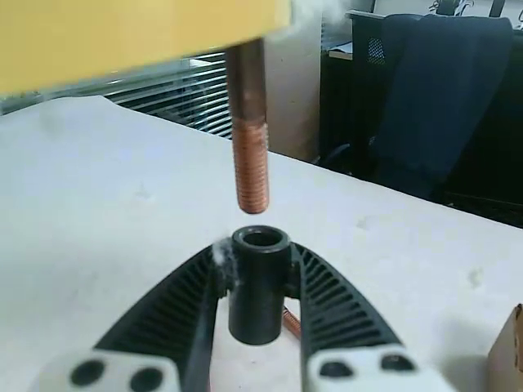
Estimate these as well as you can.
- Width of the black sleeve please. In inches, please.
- 0.7 inches
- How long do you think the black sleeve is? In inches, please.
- 1.6 inches
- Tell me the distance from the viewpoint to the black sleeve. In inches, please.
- 4.6 inches
